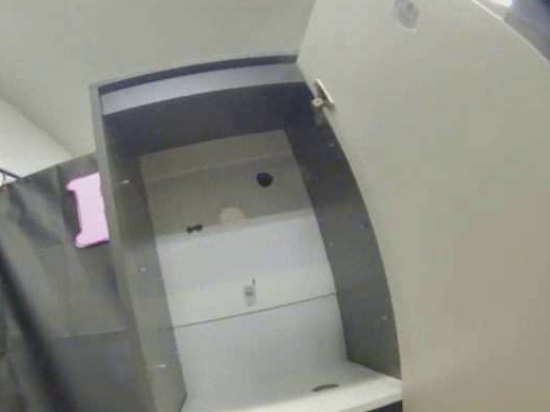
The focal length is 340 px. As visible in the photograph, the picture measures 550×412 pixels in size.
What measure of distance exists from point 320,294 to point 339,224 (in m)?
0.201

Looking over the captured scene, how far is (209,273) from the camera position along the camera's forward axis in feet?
2.424

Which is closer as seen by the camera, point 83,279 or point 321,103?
point 321,103

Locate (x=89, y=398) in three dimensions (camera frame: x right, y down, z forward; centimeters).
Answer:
(-57.7, 71.2, 80.3)

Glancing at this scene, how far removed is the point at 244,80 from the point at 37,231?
1060mm

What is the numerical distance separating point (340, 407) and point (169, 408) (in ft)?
0.899

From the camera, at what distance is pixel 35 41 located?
167.9 cm

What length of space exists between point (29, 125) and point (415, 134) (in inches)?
115.83

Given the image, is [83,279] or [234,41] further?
[234,41]

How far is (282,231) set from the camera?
808mm

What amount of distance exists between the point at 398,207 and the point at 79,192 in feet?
3.975

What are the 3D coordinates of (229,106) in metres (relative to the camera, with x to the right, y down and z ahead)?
(-0.081, -0.240, 0.690)

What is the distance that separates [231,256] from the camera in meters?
0.763

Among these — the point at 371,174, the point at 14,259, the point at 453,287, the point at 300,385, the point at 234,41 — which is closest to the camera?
the point at 453,287

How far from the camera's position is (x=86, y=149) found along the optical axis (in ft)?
10.341

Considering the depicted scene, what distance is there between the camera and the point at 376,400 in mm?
425

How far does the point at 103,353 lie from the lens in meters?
0.892

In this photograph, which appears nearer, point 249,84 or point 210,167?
point 249,84

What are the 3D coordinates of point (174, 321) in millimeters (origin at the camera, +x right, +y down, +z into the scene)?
(-216, 292, 681)

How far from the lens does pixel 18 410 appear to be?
68.8 cm

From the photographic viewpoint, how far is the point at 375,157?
0.489 metres

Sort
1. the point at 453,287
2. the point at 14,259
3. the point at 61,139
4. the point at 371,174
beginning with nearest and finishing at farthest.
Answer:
the point at 453,287 → the point at 371,174 → the point at 14,259 → the point at 61,139

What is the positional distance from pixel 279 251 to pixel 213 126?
36.4cm
